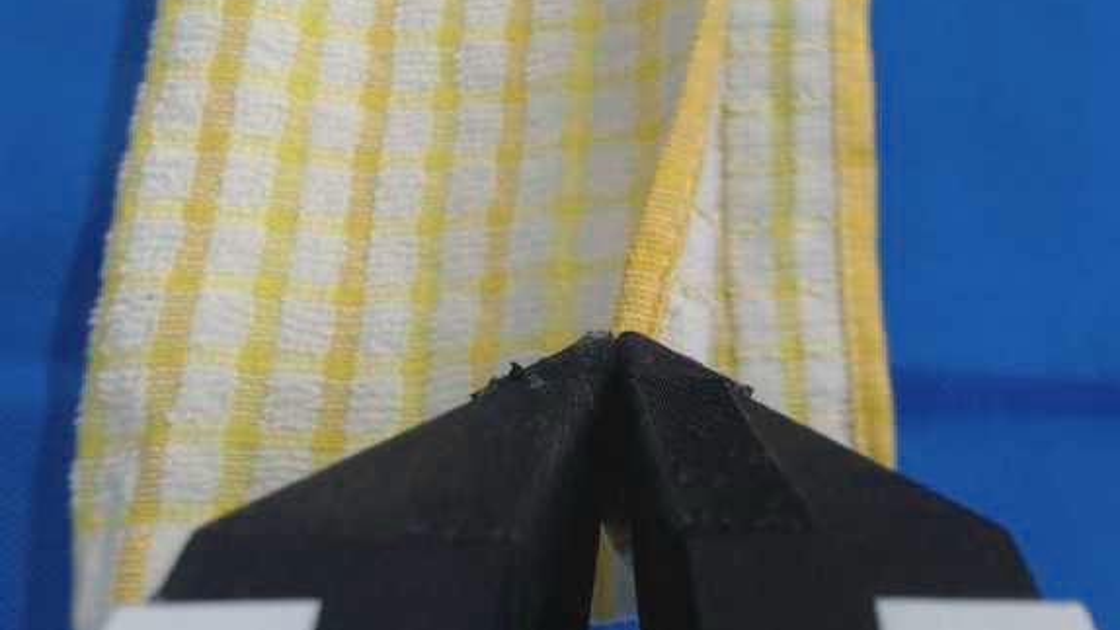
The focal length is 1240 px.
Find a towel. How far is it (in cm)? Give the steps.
Pixel: (471, 116)
Endpoints: (108, 251), (875, 251)
Apparent span = 875 - 108 = 767 px
Physical span ≈ 13.0 cm
Depth = focal length · physical span / apparent span = 1240 · 13.0 / 767 = 21.0 cm
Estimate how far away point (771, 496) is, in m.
0.100
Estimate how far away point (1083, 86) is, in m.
0.259
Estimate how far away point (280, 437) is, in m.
0.190
